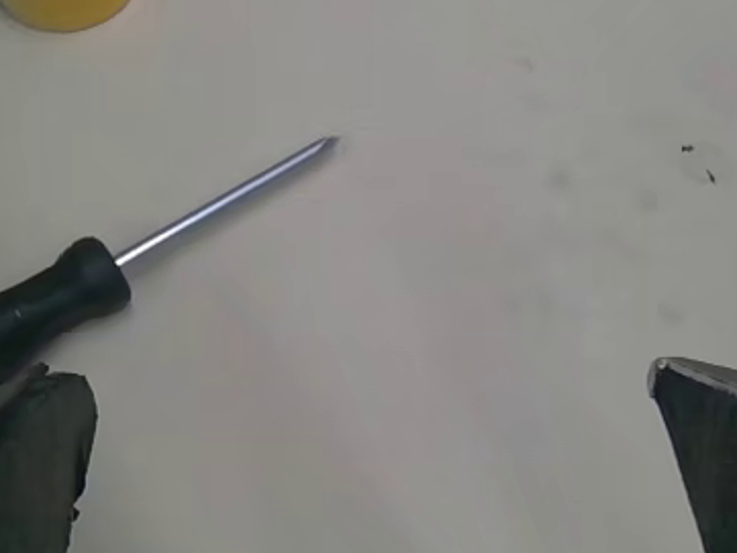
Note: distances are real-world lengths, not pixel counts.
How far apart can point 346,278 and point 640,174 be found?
87 mm

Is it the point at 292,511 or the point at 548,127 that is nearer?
the point at 292,511

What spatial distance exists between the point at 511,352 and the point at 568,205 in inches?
1.85

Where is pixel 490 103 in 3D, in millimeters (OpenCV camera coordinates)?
(34, -49, 232)

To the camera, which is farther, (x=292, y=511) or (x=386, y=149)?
(x=386, y=149)

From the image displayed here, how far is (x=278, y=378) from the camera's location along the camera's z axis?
193 millimetres

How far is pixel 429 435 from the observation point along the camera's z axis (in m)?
0.187

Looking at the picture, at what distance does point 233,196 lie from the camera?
210 mm

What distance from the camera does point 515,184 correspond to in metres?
0.221

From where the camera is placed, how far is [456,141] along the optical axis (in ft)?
0.741

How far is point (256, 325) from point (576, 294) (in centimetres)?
8.2

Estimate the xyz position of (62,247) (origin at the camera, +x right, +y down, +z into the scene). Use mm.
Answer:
(-80, -7, 205)

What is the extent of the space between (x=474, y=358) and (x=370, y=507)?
45 millimetres

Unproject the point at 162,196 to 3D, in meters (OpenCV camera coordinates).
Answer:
(-0.055, -0.021, 0.213)

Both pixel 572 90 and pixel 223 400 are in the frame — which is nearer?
pixel 223 400

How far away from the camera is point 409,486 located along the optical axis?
0.593ft

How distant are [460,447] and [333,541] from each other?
0.036 m

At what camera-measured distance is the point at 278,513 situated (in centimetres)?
17.7

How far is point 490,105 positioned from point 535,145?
18 mm

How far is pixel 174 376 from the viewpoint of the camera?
192 millimetres

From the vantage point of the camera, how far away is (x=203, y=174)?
0.710ft
